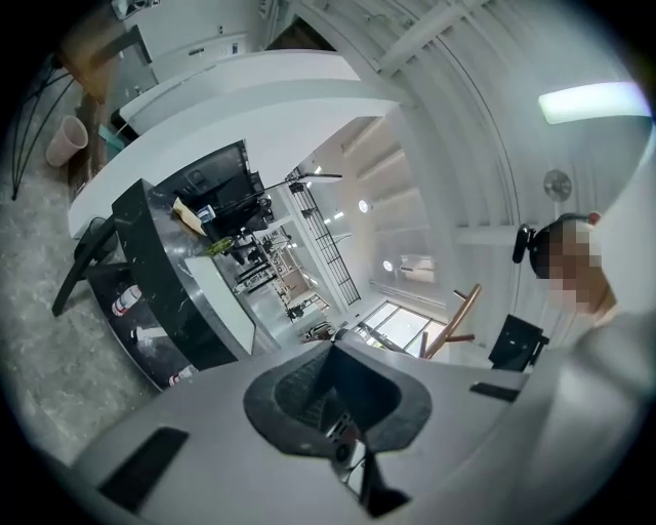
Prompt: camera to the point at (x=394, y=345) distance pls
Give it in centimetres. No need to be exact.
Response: around 435 centimetres

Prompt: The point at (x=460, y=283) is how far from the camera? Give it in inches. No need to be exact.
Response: around 62 inches

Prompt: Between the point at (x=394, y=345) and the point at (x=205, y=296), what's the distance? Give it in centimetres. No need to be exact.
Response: around 522 centimetres

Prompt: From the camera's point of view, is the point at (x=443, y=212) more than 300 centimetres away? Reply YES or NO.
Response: NO

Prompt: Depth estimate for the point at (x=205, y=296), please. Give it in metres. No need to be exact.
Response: around 0.45 metres

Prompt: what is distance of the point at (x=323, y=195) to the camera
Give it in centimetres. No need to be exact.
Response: around 592 centimetres

